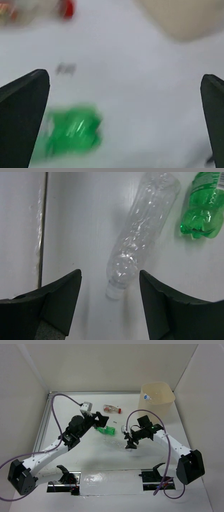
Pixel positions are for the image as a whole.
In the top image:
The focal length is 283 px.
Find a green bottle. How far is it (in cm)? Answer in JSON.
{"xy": [71, 130], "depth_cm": 34.4}
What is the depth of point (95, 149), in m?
0.396
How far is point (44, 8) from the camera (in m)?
0.451
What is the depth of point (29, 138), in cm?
12.5
